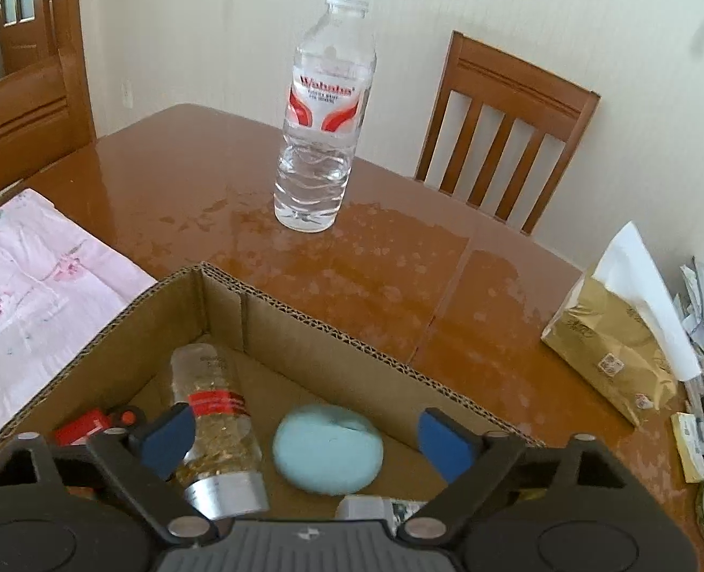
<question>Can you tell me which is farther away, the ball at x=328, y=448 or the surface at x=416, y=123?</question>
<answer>The surface at x=416, y=123 lies farther out.</answer>
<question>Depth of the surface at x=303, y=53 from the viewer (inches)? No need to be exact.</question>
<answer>Estimated at 10 inches.</answer>
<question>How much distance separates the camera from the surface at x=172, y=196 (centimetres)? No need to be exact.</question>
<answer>Approximately 37 centimetres.</answer>
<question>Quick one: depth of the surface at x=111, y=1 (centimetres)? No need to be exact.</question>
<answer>115 centimetres, roughly.</answer>
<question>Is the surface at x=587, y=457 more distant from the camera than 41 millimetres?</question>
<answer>yes</answer>
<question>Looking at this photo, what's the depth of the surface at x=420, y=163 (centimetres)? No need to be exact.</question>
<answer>103 centimetres, roughly.</answer>
